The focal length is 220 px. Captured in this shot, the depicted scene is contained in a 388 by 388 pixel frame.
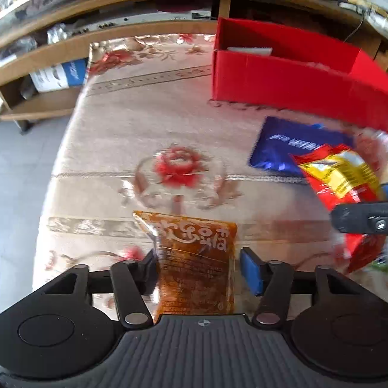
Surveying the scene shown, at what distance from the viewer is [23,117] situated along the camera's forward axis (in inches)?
20.53

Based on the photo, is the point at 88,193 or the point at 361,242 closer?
the point at 361,242

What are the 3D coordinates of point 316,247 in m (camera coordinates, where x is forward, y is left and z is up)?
(0.167, -0.104, -0.045)

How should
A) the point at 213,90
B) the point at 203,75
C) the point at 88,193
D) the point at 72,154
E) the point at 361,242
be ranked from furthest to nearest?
the point at 203,75 → the point at 213,90 → the point at 72,154 → the point at 88,193 → the point at 361,242

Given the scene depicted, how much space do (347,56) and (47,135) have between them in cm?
87.3

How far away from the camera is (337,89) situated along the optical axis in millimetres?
206

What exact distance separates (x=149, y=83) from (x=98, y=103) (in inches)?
3.04

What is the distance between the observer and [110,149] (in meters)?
0.220

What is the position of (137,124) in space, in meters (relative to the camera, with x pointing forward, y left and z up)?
(0.237, 0.065, 0.078)

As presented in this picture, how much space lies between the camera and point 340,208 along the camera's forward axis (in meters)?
0.110

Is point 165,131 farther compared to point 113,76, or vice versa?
point 113,76

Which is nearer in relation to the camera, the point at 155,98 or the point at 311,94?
the point at 311,94

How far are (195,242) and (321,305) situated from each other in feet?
0.261

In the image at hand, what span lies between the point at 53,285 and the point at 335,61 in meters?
0.504

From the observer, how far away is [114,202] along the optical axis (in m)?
0.189

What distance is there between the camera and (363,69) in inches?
10.93

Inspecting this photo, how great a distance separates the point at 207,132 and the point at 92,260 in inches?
6.57

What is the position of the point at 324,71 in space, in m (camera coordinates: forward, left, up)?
(0.192, -0.145, 0.141)

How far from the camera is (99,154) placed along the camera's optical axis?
0.217 metres

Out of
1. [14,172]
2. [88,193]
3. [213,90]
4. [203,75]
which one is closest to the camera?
[88,193]

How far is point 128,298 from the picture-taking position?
70mm

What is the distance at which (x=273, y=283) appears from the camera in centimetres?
8.0

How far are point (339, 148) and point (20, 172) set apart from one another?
80.4 centimetres
